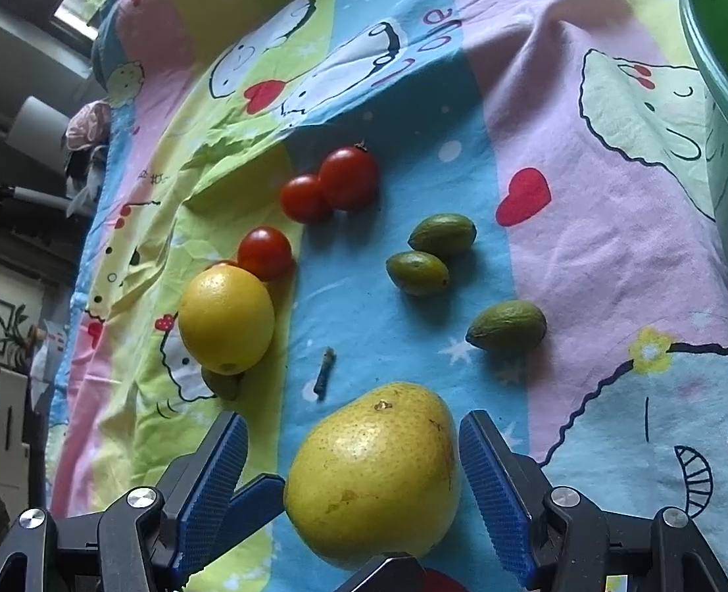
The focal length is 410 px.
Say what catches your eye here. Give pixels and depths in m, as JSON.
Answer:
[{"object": "big yellow-green pear", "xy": [372, 474], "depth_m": 0.101}]

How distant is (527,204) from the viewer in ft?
0.50

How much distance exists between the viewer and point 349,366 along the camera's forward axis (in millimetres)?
181

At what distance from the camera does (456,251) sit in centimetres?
16.3

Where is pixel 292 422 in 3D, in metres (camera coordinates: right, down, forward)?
(-0.034, 0.061, 0.187)

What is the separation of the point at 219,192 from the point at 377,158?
0.383 feet

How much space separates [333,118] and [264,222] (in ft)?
0.26

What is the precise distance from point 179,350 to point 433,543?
7.55 inches

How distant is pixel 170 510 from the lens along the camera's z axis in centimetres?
6.8

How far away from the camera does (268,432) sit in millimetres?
193

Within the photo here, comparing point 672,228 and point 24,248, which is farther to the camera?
point 24,248

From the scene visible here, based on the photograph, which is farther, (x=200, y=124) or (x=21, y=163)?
(x=21, y=163)

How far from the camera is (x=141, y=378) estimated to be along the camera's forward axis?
0.22 meters

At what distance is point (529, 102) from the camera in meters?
0.16

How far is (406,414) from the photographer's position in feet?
0.37

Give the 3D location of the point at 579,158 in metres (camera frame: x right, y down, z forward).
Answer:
(0.081, -0.053, 0.132)

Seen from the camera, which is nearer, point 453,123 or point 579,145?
point 579,145

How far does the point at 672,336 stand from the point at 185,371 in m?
0.25
